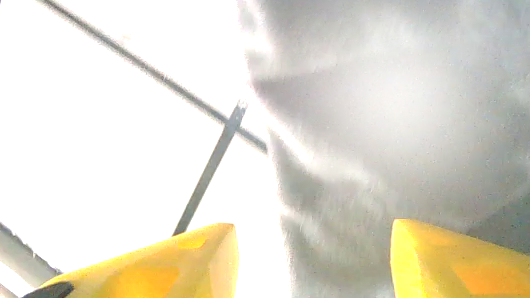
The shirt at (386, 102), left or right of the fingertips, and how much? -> Should be 0.019 m to the right.
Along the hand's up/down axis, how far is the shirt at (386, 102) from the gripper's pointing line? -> Around 0.024 m up, I think.
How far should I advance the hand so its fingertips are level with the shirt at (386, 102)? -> The shirt at (386, 102): 0.026 m.
